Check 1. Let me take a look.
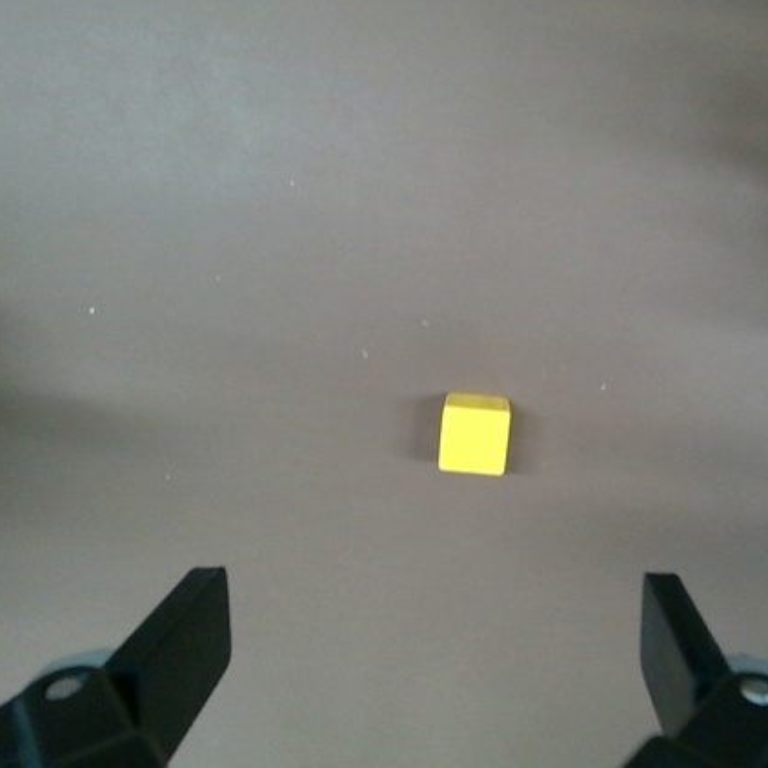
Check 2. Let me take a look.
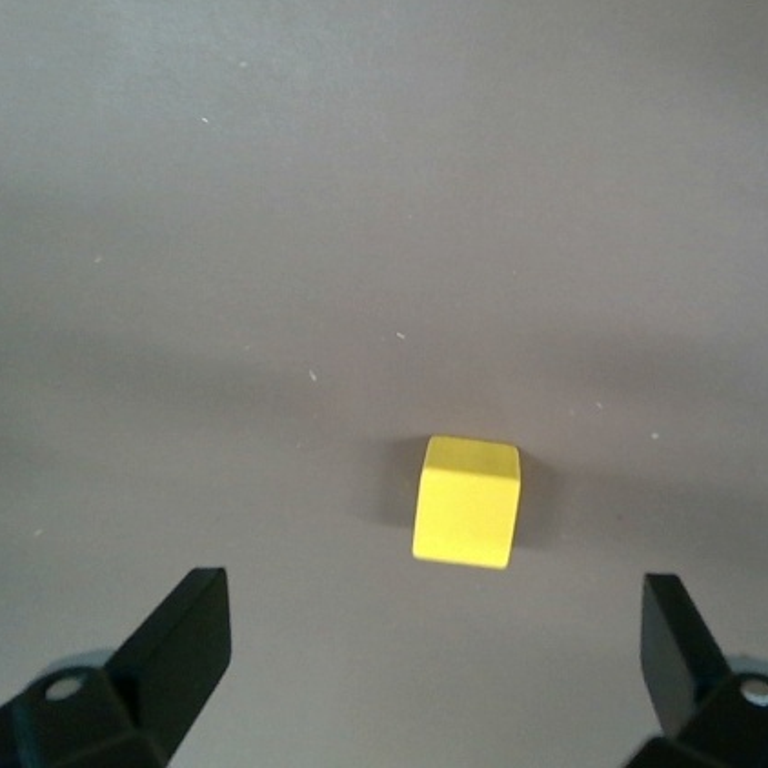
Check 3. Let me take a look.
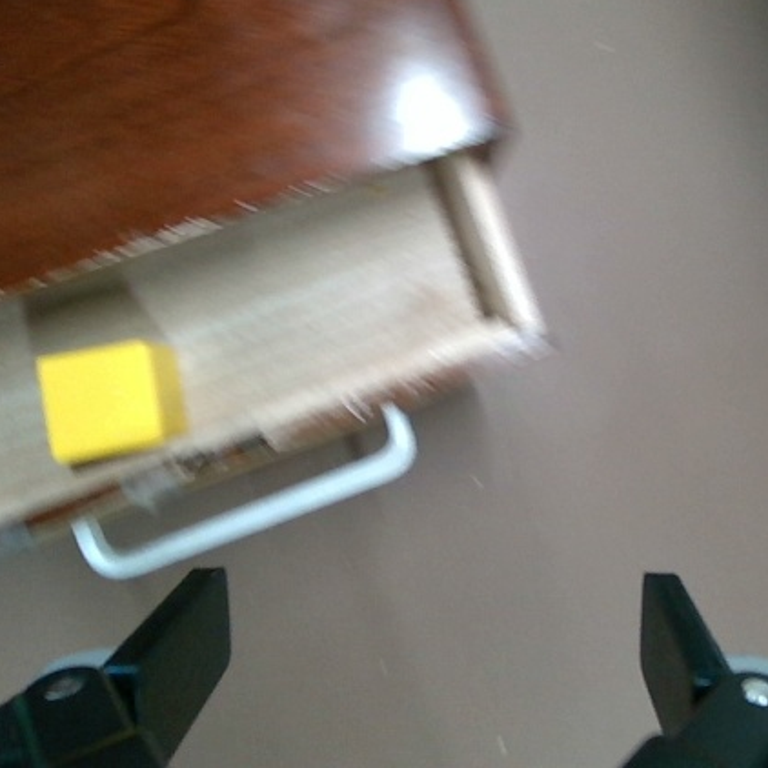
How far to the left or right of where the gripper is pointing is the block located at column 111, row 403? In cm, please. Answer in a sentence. Measured sideways from the fingers, the position of the block located at column 111, row 403 is 16.2cm left.
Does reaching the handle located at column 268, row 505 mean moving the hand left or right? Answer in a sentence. From the hand's current position, the handle located at column 268, row 505 is to the left.
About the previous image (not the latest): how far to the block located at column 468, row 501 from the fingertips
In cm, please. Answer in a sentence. From the fingertips, the distance to the block located at column 468, row 501 comes to 19.1cm.
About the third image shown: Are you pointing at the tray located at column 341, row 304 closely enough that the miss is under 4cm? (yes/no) no
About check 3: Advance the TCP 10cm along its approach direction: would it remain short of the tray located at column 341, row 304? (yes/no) yes
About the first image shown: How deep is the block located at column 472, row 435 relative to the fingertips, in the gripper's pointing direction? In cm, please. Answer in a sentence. The remaining forward travel before the fingers are even with the block located at column 472, row 435 is 35.6cm.
